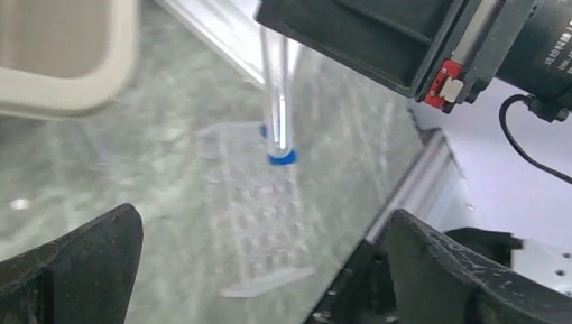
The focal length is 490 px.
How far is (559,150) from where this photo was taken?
2.115ft

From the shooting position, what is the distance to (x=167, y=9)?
38.5 cm

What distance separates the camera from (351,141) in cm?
55.0

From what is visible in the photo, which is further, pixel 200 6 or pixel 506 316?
pixel 200 6

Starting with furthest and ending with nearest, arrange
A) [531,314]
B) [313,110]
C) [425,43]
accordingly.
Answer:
[313,110] → [425,43] → [531,314]

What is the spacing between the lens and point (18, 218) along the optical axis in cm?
28.2

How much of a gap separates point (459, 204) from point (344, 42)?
570 mm

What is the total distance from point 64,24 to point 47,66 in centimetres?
2.1

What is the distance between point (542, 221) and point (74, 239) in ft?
2.415

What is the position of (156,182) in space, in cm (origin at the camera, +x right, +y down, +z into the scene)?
(-9.5, 1.5, 35.4)

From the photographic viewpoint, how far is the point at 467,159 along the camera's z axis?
0.727 m

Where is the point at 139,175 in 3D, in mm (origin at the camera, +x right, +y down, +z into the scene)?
(-104, 10, 345)

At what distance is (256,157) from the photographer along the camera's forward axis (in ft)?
1.415

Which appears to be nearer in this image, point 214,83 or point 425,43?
point 425,43

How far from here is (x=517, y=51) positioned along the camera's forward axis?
0.196 meters

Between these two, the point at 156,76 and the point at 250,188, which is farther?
the point at 250,188

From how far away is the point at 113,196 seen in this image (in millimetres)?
327

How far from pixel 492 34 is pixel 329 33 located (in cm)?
6.7

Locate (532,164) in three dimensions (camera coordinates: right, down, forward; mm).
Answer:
(341, 3, 671)

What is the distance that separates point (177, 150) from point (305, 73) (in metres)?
0.190

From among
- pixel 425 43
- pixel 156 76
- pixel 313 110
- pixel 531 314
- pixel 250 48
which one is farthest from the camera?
pixel 313 110

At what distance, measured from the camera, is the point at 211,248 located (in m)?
0.380

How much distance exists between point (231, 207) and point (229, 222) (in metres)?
0.012
